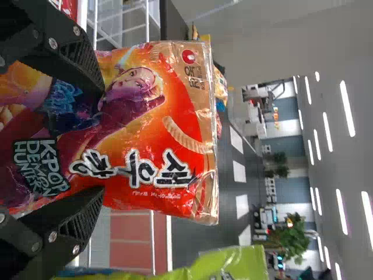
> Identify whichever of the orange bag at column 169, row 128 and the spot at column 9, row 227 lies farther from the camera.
The orange bag at column 169, row 128
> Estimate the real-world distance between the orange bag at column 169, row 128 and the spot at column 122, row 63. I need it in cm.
6 cm
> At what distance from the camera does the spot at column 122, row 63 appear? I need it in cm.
18 cm
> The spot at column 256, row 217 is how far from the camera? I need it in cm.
791 cm
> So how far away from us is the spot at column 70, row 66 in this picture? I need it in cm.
13 cm
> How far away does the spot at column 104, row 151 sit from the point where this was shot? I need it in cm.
17 cm
